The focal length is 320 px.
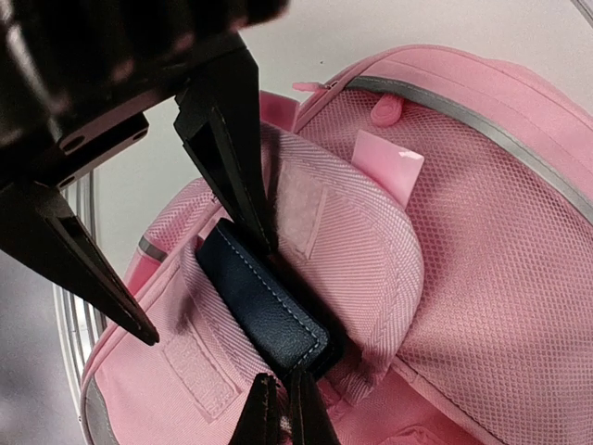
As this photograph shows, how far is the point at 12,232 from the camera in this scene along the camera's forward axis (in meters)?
0.07

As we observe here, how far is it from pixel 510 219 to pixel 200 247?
0.13 meters

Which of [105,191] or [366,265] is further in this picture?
[105,191]

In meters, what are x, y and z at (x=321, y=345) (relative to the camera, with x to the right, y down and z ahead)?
(0.010, 0.040, 0.100)

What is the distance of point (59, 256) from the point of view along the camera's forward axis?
7.9 cm

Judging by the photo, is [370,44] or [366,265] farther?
[370,44]

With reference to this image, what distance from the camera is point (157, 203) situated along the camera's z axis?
1.106ft

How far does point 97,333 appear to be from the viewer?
0.32 m

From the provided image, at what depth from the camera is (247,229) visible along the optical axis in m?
0.13

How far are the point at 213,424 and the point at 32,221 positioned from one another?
10.2 cm

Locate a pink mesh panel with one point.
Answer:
[501, 279]

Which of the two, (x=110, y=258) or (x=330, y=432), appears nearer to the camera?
(x=330, y=432)

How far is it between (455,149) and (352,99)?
0.05 m

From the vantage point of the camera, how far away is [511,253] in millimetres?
103

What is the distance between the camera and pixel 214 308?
0.12 m

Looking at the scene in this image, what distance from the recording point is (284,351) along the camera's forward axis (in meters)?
0.10

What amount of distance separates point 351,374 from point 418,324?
0.03 metres

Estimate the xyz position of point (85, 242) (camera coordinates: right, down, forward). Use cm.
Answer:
(-8.5, 0.8, 11.4)
